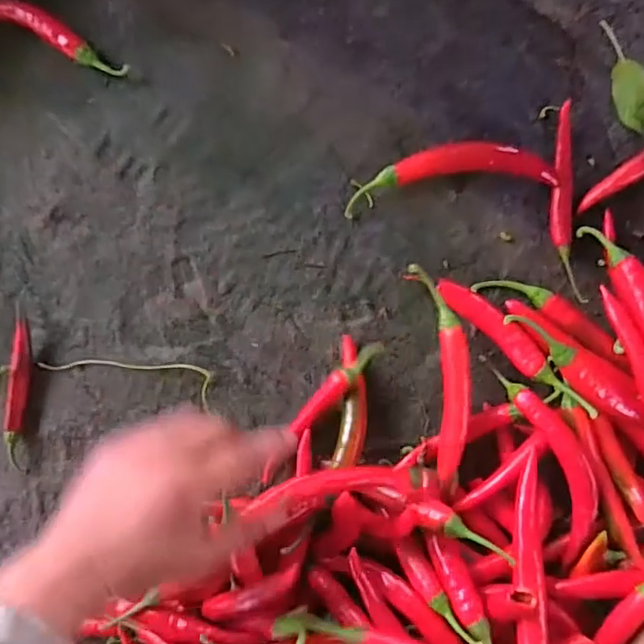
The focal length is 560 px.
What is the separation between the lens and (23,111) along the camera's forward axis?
0.492m

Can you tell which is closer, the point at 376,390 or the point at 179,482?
the point at 179,482

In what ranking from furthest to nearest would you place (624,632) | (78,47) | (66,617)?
(78,47), (624,632), (66,617)

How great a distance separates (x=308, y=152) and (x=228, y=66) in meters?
0.087

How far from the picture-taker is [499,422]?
0.403 meters

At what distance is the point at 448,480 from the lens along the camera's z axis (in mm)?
402

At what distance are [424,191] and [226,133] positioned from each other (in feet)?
0.517

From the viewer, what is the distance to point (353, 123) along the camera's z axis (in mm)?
433

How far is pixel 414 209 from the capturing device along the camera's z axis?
437 mm

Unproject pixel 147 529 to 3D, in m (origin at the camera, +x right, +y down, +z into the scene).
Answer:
(-0.097, 0.118, 0.315)

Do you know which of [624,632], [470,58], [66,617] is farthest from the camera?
[470,58]

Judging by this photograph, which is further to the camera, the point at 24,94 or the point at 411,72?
the point at 24,94

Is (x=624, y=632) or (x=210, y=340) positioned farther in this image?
(x=210, y=340)

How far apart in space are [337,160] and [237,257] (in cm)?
10.9

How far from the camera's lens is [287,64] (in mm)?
441

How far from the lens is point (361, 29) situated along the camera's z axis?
428 millimetres

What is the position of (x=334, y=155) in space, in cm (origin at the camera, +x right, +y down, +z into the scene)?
(1.2, -12.2, 44.0)

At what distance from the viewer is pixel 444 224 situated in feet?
1.419

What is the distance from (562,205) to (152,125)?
1.044 feet

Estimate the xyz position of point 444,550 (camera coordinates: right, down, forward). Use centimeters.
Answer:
(8.9, 16.6, 38.3)

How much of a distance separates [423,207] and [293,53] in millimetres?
147

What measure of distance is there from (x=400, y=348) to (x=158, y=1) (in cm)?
31.9

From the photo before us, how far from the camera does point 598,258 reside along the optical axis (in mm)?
406
